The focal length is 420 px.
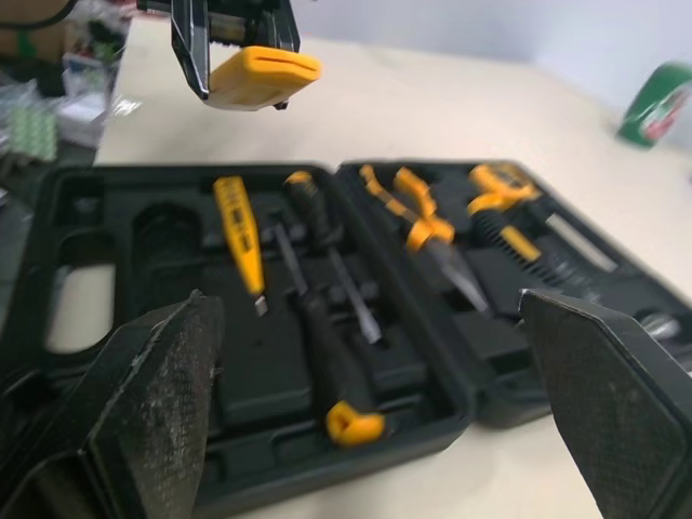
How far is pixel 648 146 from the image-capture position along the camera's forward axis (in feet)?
2.005

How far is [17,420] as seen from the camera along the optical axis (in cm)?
15.1

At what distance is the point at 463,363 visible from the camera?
0.205 meters

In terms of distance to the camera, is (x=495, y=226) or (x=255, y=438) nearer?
(x=255, y=438)

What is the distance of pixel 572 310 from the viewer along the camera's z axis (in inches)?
3.14

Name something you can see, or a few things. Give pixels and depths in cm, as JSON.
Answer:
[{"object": "yellow test pen", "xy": [237, 233], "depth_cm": 25.6}]

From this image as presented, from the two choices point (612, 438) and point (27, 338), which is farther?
point (27, 338)

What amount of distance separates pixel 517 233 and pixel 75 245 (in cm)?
28.2

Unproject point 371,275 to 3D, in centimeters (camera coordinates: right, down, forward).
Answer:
(1.5, 0.8, 25.3)

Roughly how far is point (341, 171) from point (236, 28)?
124mm

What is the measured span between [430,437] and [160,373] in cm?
13.5

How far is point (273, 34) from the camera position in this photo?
0.241m

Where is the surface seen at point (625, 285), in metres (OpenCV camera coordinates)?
(0.191, 0.017, 0.288)

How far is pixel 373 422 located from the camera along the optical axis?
0.578ft

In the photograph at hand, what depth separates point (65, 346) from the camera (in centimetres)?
19.2

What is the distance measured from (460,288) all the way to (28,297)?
0.218 metres

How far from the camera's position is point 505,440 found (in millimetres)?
197

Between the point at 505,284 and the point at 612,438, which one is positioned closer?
the point at 612,438
